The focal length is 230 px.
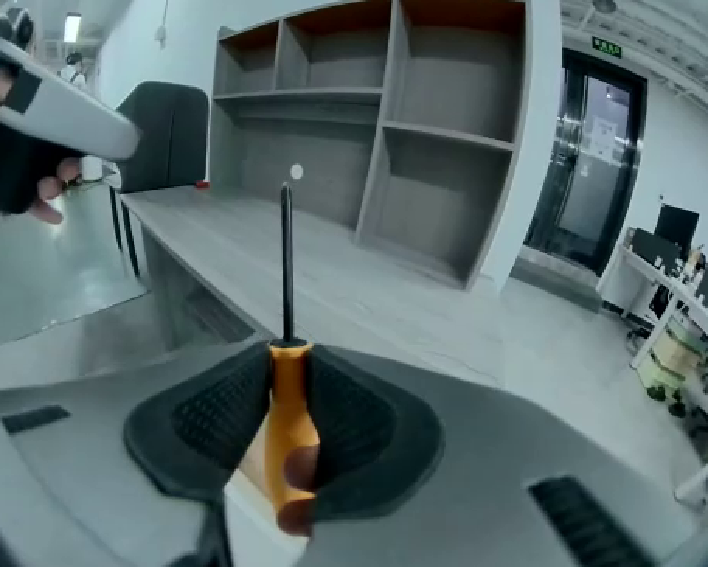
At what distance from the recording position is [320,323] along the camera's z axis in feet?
1.01

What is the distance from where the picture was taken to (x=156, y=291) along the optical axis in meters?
0.68

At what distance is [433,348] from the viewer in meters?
0.32

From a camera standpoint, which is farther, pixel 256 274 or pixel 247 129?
pixel 247 129

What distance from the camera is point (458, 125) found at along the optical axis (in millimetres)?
441

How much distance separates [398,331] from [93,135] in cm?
35.5

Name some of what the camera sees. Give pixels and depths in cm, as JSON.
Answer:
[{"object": "screwdriver", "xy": [288, 393], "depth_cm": 10.7}]

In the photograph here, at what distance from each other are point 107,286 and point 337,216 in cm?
101.9

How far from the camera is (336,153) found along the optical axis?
594 millimetres

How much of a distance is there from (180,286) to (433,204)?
36.31 inches

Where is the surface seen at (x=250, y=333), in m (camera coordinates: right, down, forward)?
(-0.356, 0.188, 0.782)

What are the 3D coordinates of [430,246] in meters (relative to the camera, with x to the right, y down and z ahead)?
(0.195, -0.088, 0.590)

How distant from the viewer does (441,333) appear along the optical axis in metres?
0.35

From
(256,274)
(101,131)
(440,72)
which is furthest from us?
(440,72)

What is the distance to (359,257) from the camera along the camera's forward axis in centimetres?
49.9

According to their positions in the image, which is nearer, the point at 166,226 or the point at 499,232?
the point at 166,226

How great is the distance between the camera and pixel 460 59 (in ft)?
1.21
